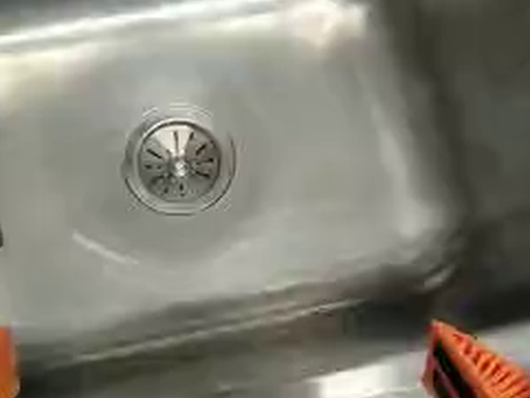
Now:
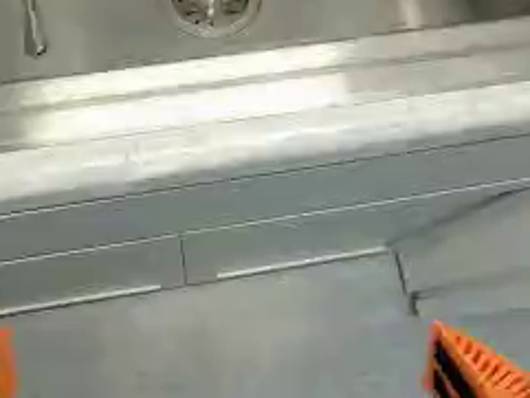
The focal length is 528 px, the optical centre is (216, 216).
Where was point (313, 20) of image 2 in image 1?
[291, 190]
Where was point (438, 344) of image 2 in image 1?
on the gripper
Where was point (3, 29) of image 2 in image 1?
out of view
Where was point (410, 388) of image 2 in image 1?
out of view
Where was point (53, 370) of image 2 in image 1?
out of view
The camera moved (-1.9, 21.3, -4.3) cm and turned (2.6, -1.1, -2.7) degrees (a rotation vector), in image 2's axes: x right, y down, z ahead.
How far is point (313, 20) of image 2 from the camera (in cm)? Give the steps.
Match in image 1: (291, 190)
Lens distortion: small
Corrected for the turn = (291, 190) rotated by (-2.6, 1.1, 2.7) degrees = (302, 218)
Parallax in y = 218 − 20 = 198 px
Pixels from centre = 218 − 216 = 2 px
Depth = (focal length × move down − pixels from centre × move ahead) / parallax = (528 × 21.3 − 2 × (-4.3)) / 198 = (11246.4 − (-8.6)) / 198 = 11255 / 198 = 56.8 cm
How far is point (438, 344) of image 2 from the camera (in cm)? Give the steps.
Match in image 1: it moves with the camera, so can't triangulate
Depth ≈ 17.6 cm
